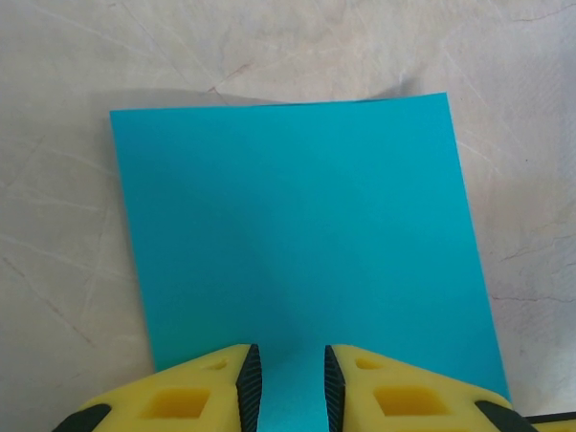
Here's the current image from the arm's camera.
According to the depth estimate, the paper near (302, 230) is 10 centimetres from the camera.
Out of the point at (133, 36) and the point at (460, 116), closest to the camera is the point at (133, 36).
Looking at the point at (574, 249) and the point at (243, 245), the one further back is the point at (574, 249).
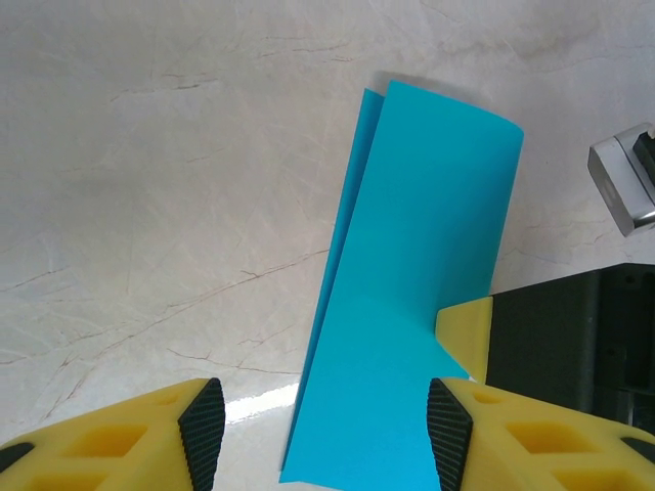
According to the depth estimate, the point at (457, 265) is 22 centimetres from the camera.
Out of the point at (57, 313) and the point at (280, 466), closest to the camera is the point at (57, 313).
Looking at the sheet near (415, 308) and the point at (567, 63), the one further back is the point at (567, 63).
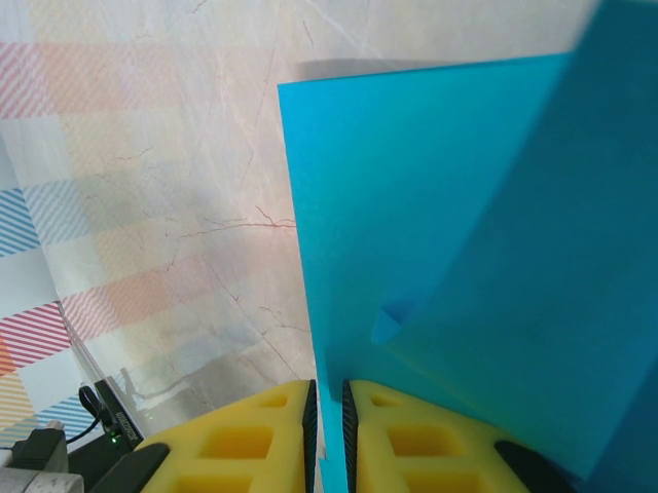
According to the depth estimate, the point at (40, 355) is 61 centimetres from the camera.
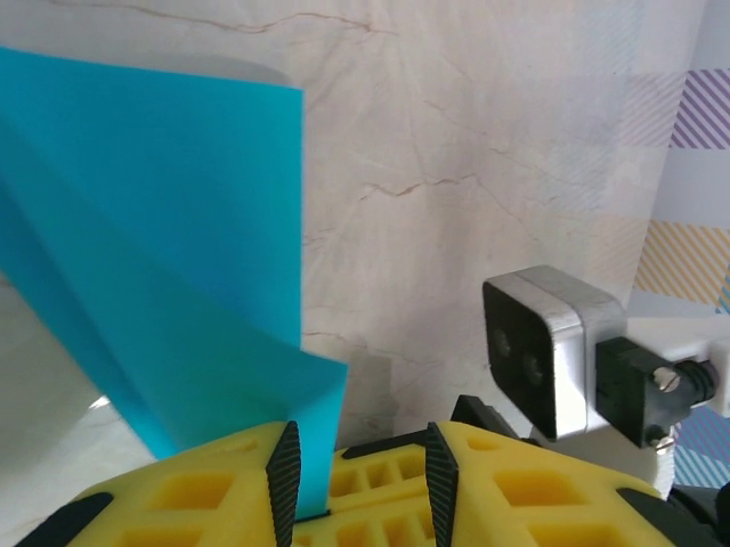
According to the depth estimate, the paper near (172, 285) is 10 centimetres from the camera.
